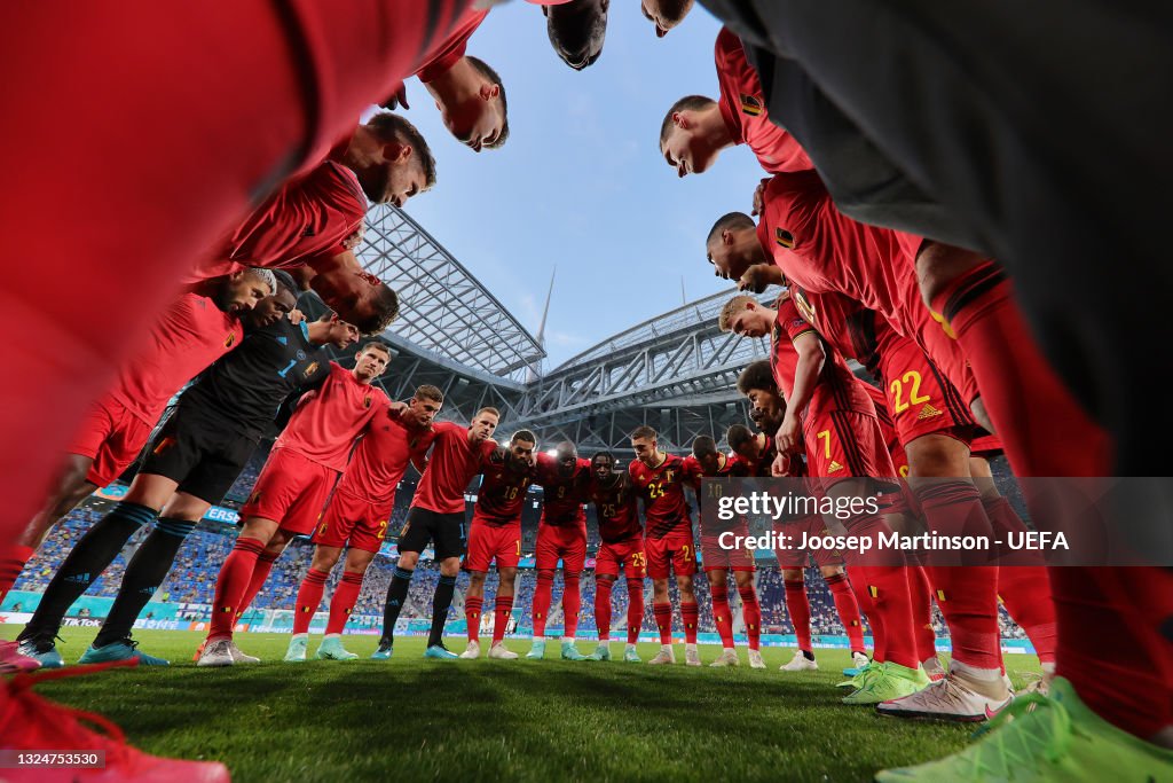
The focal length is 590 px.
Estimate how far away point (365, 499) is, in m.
3.335
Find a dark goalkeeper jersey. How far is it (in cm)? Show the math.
Location: (257, 378)
Edges: (181, 409), (313, 344)
Apparent size = √((313 - 181)² + (409 - 344)²) = 147 px
Actual size ≈ 63.6 cm
Depth = focal length · actual size / apparent size = 590 · 63.6 / 147 = 255.3 cm
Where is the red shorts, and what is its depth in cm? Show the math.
Location: (920, 393)
Edges: (883, 344), (966, 441)
Apparent size = √((966 - 883)² + (441 - 344)²) = 128 px
Actual size ≈ 33.6 cm
Depth = focal length · actual size / apparent size = 590 · 33.6 / 128 = 154.9 cm
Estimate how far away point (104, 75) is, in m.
0.496
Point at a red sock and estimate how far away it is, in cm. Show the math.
Location: (1021, 381)
Edges: (958, 280), (1077, 475)
Apparent size = √((1077 - 958)² + (475 - 280)²) = 228 px
Actual size ≈ 35.2 cm
Depth = focal length · actual size / apparent size = 590 · 35.2 / 228 = 91.1 cm
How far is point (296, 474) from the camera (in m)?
2.750
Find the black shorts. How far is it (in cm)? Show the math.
Location: (198, 454)
Edges: (148, 446), (246, 461)
Apparent size = √((246 - 148)² + (461 - 446)²) = 99 px
Actual size ≈ 38.1 cm
Depth = focal length · actual size / apparent size = 590 · 38.1 / 99 = 227.1 cm
